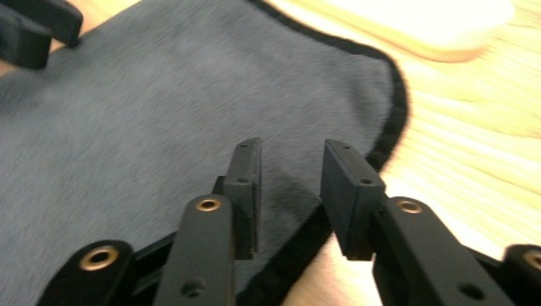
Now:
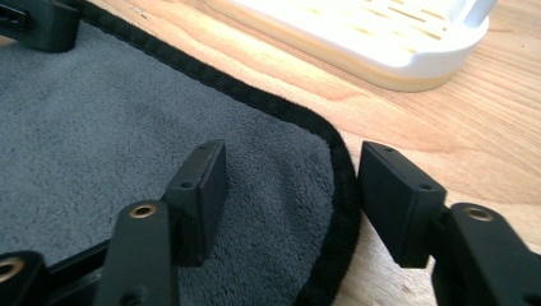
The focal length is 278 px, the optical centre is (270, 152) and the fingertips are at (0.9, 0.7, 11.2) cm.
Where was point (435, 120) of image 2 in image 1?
[466, 81]
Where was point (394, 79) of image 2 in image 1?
[433, 50]
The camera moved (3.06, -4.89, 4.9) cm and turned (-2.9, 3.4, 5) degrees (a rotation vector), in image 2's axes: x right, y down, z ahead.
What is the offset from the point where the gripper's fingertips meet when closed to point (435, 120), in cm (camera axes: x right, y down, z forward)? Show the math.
In image 1: (466, 81)
Lens distortion: small
Corrected for the turn = (466, 81) rotated by (2.9, -3.4, -5) degrees = (438, 53)
Disparity in y = 53 − 120 = -67 px
Pixels from centre = 53 − 152 = -99 px
Depth = (focal length × move down − pixels from centre × move ahead) / disparity = (278 × (-4.89) − (-99) × 4.9) / (-67) = (-1359.42 − (-485.1)) / (-67) = -874.32 / (-67) = 13.0 cm
Right of the camera = (x − centre x) × depth / focal length = (435 − 270) × 13.0 / 278 = 7.7 cm
Down from the camera = (y − centre y) × depth / focal length = (120 − 152) × 13.0 / 278 = -1.5 cm
Offset = (right, down, depth) − fingertips = (7.7, -1.5, 13.0) − (0.9, 0.7, 11.2) = (6.8, -2.2, 1.8) cm
Between the fingers? no
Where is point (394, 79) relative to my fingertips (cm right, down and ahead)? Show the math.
In image 1: (433, 50)
Lens distortion: small
Corrected for the turn = (433, 50) rotated by (2.9, -3.4, -5) degrees = (405, 24)
Disparity in y = 24 − 79 = -55 px
Pixels from centre = 24 − 152 = -128 px
Depth = (focal length × move down − pixels from centre × move ahead) / disparity = (278 × (-4.89) − (-128) × 4.9) / (-55) = (-1359.42 − (-627.2)) / (-55) = -732.22 / (-55) = 13.3 cm
Right of the camera = (x − centre x) × depth / focal length = (394 − 270) × 13.3 / 278 = 5.9 cm
Down from the camera = (y − centre y) × depth / focal length = (79 − 152) × 13.3 / 278 = -3.5 cm
Offset = (right, down, depth) − fingertips = (5.9, -3.5, 13.3) − (0.9, 0.7, 11.2) = (5.0, -4.2, 2.1) cm
Between the fingers? no
